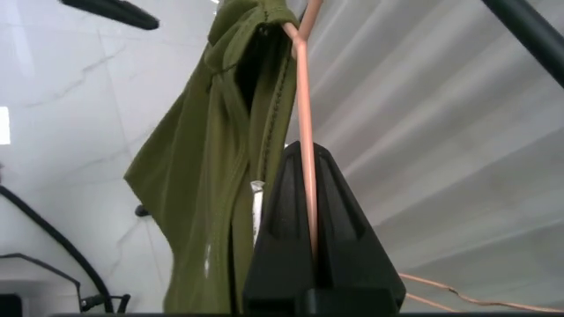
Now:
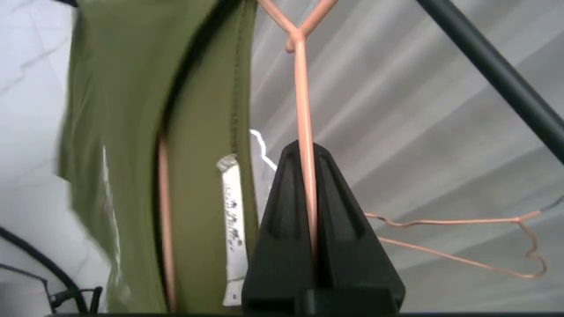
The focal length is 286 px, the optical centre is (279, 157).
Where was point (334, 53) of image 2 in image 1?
[386, 74]
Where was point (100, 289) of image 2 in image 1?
[127, 297]
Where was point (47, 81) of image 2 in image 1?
[103, 85]
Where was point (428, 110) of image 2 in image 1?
[492, 144]
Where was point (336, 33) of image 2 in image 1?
[390, 54]
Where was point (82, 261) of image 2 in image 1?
[114, 265]
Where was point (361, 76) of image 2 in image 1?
[415, 100]
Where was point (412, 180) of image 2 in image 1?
[466, 219]
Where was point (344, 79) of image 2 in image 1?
[395, 102]
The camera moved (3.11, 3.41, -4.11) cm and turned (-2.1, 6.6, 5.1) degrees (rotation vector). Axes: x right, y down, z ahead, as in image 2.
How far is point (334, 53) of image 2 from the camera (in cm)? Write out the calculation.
In image 1: (386, 74)
Lens distortion: small
With the camera's turn undone = (386, 74) rotated by (2.1, -6.6, -5.1) degrees = (343, 58)
Disparity in x = 343 - 334 = 9 px, too small to triangulate
Depth ≈ 117.5 cm
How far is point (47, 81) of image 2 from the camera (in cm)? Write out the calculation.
In image 1: (103, 85)
Lens distortion: small
With the camera's turn undone = (103, 85) rotated by (2.1, -6.6, -5.1) degrees = (45, 86)
Disparity in y = 86 - 81 = 5 px, too small to triangulate
Depth ≈ 121.2 cm
